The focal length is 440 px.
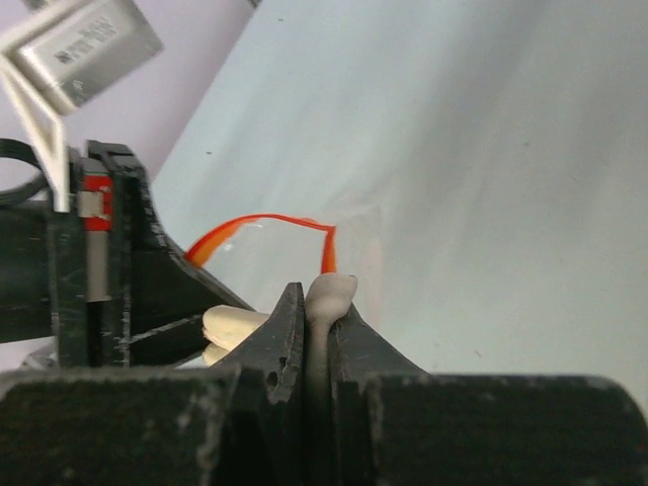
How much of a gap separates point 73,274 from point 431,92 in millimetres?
461

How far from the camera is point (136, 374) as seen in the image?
0.035m

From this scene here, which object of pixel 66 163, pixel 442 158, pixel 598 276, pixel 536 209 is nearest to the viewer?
pixel 66 163

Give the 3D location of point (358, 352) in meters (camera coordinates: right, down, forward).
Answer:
(0.007, 0.022, 0.087)

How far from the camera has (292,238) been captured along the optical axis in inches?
20.44

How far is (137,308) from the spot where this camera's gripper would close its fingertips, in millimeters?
92

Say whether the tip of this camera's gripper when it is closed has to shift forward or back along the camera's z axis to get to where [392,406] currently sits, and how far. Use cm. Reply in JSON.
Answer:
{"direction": "back", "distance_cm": 11.6}

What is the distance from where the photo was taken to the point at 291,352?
87 millimetres

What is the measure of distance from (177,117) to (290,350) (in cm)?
74.2

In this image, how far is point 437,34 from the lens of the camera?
54.9 centimetres

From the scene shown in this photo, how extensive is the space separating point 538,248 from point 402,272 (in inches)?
4.91

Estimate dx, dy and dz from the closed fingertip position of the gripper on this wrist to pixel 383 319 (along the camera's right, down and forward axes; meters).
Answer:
(0.060, 0.057, 0.276)

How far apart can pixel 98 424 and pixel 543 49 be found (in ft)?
1.818

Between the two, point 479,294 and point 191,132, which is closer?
point 479,294

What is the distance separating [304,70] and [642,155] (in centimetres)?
44.0

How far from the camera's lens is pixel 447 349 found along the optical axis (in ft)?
1.269

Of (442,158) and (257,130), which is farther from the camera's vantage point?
(257,130)

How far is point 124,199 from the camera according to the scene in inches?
6.43

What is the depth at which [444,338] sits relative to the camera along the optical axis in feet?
1.284

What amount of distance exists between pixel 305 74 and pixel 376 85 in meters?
0.128

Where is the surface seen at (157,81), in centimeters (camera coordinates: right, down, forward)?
(-27.2, -26.3, 70.4)

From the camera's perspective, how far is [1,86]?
1.780 ft

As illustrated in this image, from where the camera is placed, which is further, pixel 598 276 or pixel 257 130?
pixel 257 130

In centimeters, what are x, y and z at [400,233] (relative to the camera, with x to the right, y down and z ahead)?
(7.9, -1.0, 45.6)

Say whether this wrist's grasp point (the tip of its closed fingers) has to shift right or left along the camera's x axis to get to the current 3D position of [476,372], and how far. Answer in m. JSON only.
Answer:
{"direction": "right", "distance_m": 0.131}

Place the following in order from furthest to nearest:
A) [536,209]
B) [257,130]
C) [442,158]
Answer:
[257,130]
[442,158]
[536,209]

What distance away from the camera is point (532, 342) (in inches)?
14.09
